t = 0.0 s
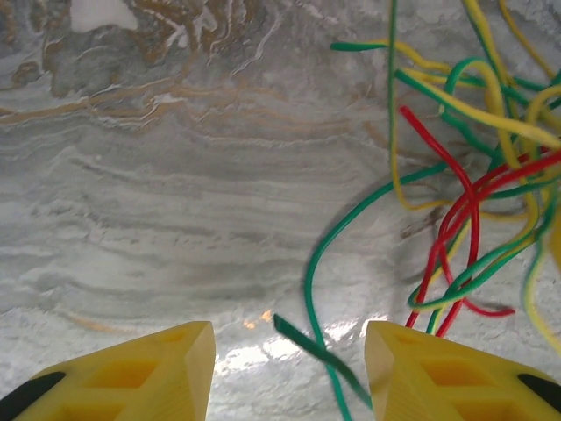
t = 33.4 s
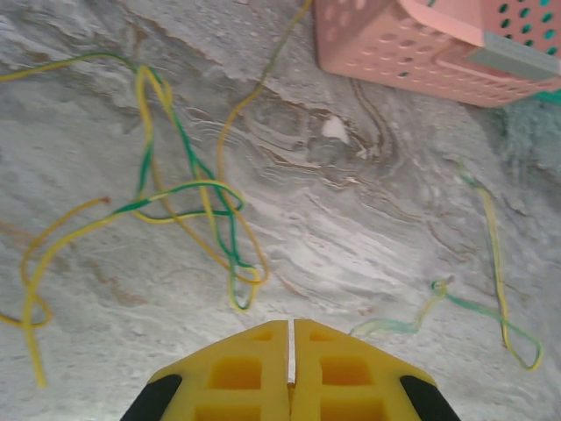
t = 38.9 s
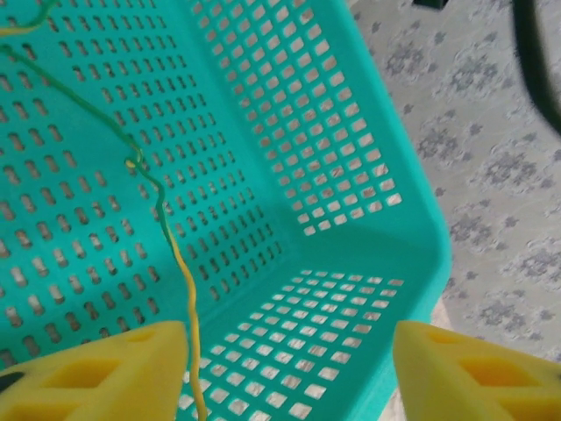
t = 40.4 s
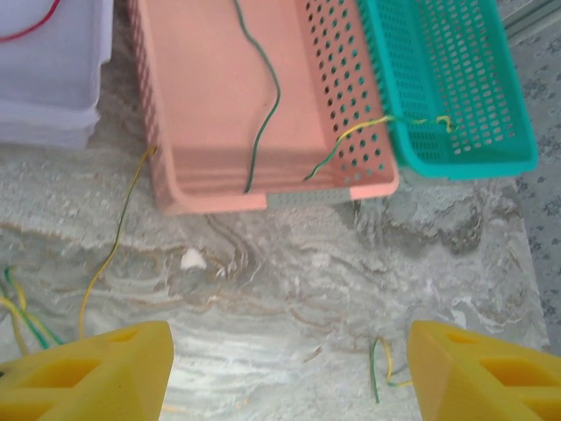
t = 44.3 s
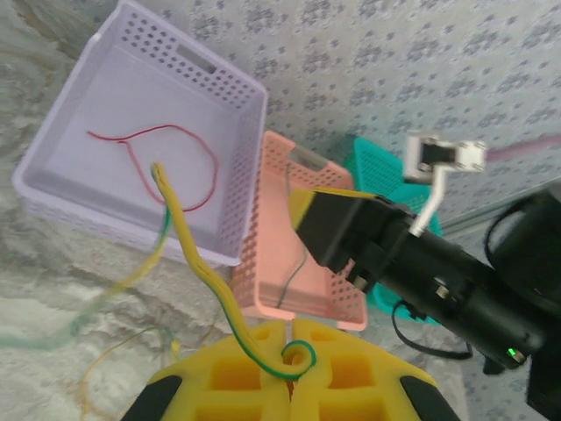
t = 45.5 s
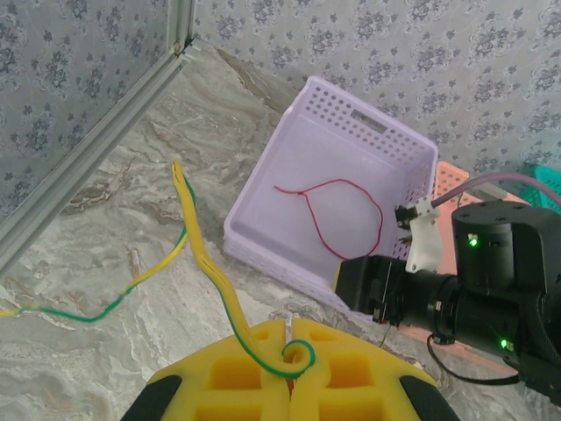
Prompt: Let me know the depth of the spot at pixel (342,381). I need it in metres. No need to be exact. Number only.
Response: 0.07

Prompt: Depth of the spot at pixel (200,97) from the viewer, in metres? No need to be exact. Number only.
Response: 0.59

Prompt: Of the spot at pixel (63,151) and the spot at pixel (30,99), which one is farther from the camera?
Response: spot at pixel (63,151)

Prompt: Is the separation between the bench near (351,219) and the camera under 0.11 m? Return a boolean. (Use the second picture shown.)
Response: false

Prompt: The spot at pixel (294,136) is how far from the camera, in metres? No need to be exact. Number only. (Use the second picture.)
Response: 0.23

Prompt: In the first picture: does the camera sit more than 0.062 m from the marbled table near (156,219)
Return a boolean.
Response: true

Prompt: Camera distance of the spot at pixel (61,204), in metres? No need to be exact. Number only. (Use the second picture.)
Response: 0.16

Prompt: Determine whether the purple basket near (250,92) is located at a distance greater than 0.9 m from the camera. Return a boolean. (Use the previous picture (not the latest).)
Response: false

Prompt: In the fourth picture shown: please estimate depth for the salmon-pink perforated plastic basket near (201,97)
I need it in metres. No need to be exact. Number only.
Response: 0.32

